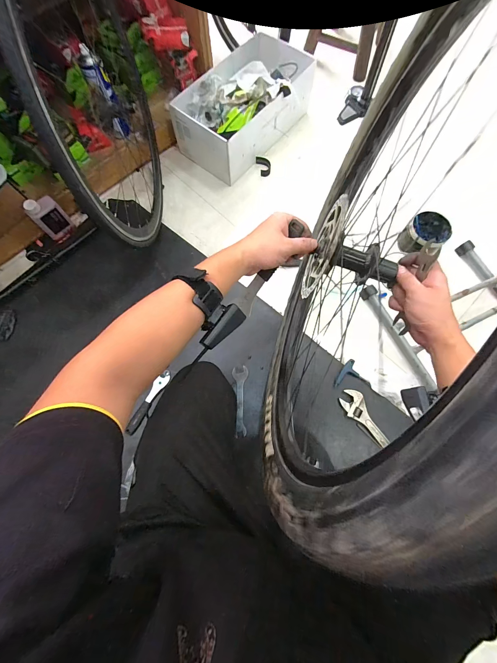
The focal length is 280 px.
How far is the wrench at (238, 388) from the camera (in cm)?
81.6
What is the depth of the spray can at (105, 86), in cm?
89.7
